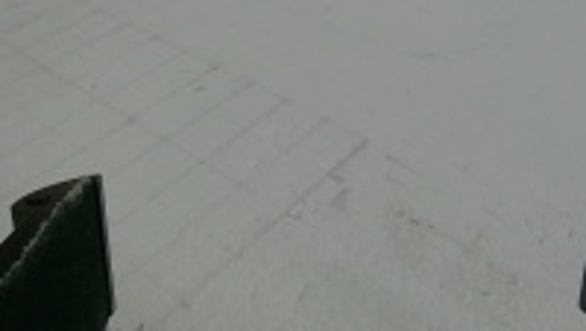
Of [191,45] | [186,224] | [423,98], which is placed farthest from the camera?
[191,45]

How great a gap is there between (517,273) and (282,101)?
11.3cm

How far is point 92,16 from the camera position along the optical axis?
1.013ft

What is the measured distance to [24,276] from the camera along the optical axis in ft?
0.24

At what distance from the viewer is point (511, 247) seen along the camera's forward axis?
201mm

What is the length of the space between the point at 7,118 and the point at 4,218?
5.6cm

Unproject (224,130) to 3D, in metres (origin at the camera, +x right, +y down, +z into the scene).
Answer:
(-0.026, -0.013, 0.244)

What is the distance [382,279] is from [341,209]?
31 millimetres

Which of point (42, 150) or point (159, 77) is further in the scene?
point (159, 77)

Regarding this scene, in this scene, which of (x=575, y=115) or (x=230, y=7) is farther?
(x=230, y=7)

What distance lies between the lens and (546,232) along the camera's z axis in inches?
8.12

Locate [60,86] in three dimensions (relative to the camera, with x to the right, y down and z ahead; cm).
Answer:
(-9.7, -3.3, 26.5)

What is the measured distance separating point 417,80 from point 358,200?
78 millimetres

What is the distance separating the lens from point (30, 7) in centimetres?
31.5

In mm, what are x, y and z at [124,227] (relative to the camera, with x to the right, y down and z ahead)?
(-55, 20, 206)

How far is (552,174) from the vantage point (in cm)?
22.7

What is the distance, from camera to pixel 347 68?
0.28m

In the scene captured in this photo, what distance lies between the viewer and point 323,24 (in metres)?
0.30

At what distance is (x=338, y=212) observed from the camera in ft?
0.69

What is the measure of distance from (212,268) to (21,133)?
0.337 ft

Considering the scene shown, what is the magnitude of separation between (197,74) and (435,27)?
114 millimetres

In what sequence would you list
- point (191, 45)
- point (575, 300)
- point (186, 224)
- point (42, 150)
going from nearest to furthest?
point (575, 300)
point (186, 224)
point (42, 150)
point (191, 45)

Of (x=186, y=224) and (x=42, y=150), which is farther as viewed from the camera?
(x=42, y=150)
